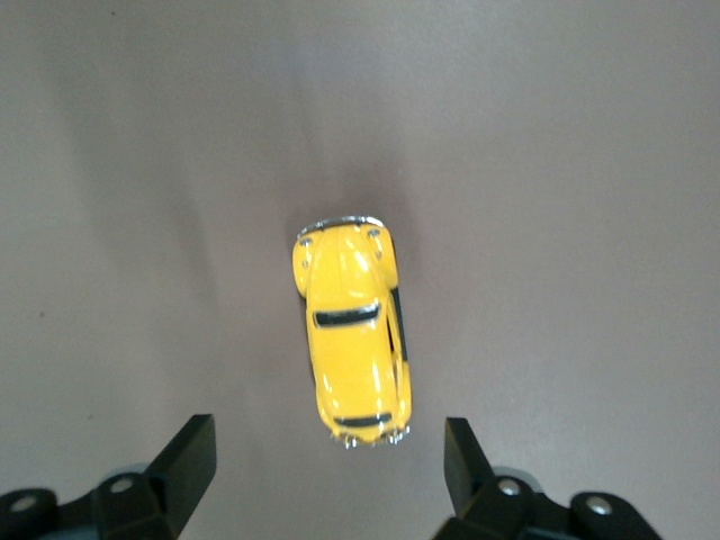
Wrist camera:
line length the car seen at (x=351, y=343) to the spot at pixel (x=375, y=43): 0.137 m
depth reading for the spot at pixel (x=180, y=452): 0.125 m
the spot at pixel (x=44, y=288) observed depth: 0.226 m
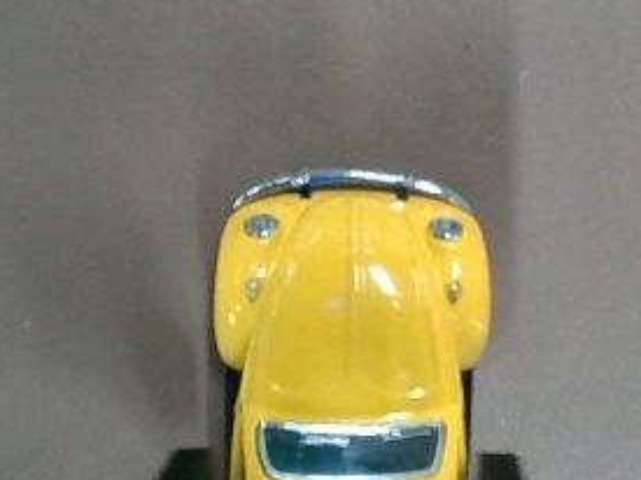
line length the spot at pixel (x=574, y=24) to the car seen at (x=348, y=311): 0.069 m
depth reading for the spot at pixel (x=574, y=24): 0.161 m
the car seen at (x=348, y=311) observed depth: 0.143 m
